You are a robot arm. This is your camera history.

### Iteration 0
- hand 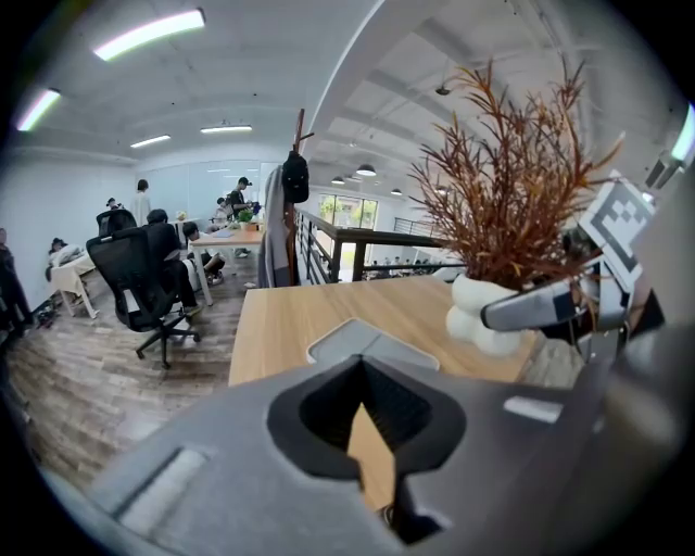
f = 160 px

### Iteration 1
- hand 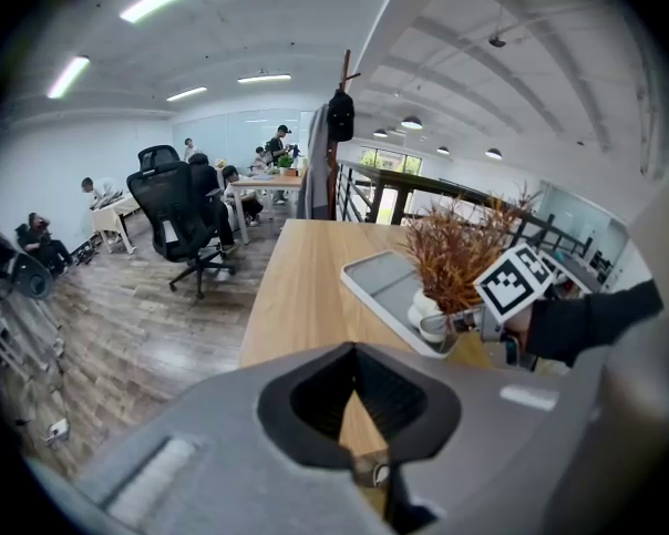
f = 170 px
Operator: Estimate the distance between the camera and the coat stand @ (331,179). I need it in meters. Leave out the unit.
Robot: 1.00
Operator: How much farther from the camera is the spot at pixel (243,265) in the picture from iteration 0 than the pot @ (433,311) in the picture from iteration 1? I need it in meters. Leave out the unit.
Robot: 2.33
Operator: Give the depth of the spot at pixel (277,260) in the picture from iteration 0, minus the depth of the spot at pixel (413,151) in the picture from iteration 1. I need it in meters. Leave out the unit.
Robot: -3.89
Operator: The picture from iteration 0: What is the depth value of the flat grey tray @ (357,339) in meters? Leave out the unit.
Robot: 0.48
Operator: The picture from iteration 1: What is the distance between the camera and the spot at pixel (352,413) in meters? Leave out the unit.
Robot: 0.21
